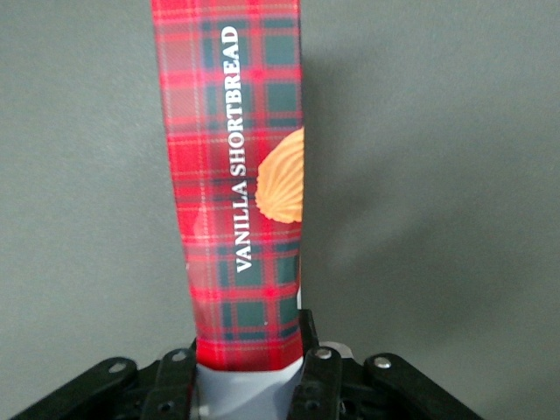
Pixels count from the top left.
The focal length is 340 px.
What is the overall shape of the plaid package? Long and narrow, roughly rectangular
Could you estimate how far the box seen at (x=234, y=174) is from the camera? approx. 9.8 centimeters
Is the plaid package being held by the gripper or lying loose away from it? Held by the gripper
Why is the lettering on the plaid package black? It isn't black; the lettering is white
Depth of the spot at (x=500, y=292) from the viewer? approx. 21.2 centimeters
